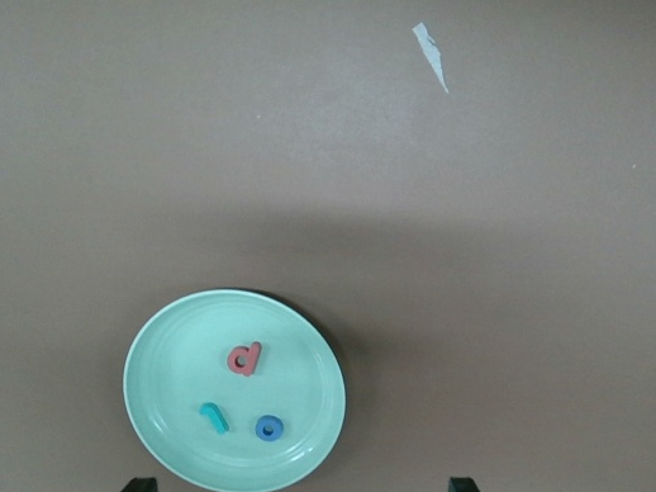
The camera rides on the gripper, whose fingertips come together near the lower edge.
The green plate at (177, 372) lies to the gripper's left.
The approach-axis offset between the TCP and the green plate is 11 inches.
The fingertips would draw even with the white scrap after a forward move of 9 inches.
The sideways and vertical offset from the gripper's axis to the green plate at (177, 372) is 5 inches left and 1 inch down.
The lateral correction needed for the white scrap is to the right.
